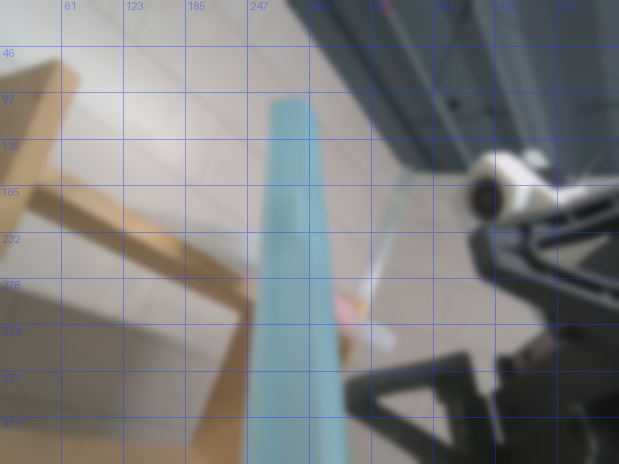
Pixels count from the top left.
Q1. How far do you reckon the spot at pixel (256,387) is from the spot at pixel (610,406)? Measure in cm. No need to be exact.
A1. 15 cm

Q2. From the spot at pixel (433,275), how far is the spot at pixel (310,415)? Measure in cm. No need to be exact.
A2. 96 cm

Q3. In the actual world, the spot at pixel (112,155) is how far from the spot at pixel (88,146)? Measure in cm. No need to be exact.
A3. 3 cm

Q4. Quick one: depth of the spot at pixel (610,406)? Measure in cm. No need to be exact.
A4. 17 cm

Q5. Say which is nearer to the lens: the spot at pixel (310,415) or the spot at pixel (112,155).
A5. the spot at pixel (310,415)

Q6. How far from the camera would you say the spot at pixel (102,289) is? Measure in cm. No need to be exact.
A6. 63 cm

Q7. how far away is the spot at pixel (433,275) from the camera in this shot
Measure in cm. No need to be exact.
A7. 101 cm

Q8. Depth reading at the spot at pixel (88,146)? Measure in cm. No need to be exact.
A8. 61 cm

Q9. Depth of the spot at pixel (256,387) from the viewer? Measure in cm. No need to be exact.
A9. 10 cm

